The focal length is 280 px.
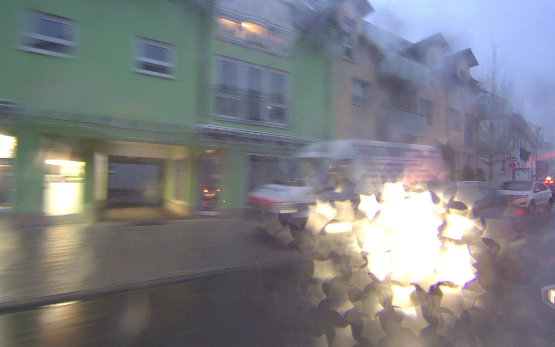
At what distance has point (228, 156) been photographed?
10140 mm

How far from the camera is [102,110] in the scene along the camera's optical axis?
8286mm

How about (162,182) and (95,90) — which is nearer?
(95,90)

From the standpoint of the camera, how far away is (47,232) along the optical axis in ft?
25.3

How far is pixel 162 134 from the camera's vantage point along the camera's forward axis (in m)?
9.02

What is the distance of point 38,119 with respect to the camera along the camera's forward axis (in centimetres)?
757

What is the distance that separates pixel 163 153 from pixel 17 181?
716cm

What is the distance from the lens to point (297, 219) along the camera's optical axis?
20.5 ft

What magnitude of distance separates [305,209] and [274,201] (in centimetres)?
73

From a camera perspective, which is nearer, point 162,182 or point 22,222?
point 22,222

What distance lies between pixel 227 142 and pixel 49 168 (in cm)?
509

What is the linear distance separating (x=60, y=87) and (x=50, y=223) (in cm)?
358

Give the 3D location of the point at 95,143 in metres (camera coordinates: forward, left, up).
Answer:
(9.14, 5.90, 1.00)

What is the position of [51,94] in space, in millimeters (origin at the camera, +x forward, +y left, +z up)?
(7704, 6176, 2118)

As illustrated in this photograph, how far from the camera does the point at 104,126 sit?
8270 mm

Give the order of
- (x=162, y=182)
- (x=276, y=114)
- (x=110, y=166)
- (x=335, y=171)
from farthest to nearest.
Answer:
1. (x=110, y=166)
2. (x=162, y=182)
3. (x=276, y=114)
4. (x=335, y=171)

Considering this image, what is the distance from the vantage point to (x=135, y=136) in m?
8.61

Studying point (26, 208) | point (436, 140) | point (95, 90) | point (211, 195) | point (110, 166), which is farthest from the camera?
point (110, 166)

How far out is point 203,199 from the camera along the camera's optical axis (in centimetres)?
1073

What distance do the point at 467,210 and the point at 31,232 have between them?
9841 millimetres

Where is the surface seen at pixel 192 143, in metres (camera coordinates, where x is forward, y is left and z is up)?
(9.55, 2.93, 1.04)

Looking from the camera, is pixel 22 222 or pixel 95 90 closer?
pixel 22 222

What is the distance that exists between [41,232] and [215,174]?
5154mm
